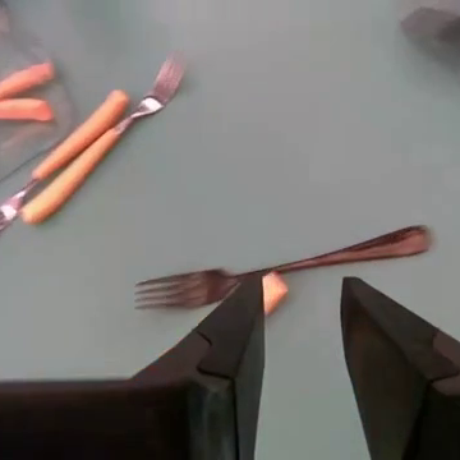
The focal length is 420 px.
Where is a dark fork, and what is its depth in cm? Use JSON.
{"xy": [193, 289], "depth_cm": 30.9}
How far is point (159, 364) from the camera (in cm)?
6.3
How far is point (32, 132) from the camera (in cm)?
40.8
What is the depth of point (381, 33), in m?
0.339
